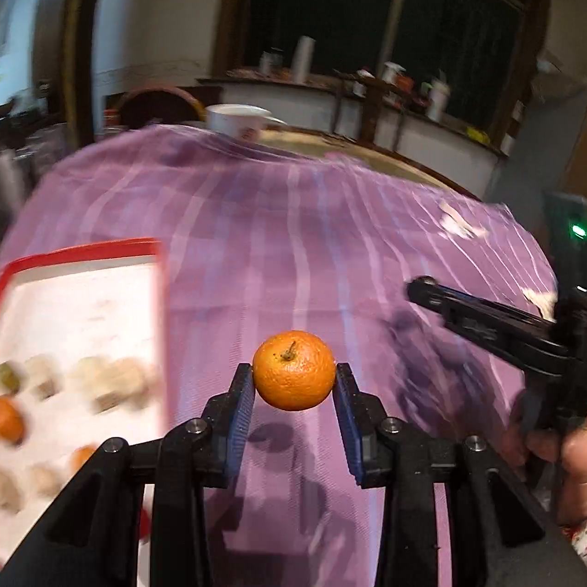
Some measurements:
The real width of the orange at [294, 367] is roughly 3 cm.
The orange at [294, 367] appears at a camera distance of 10 cm.
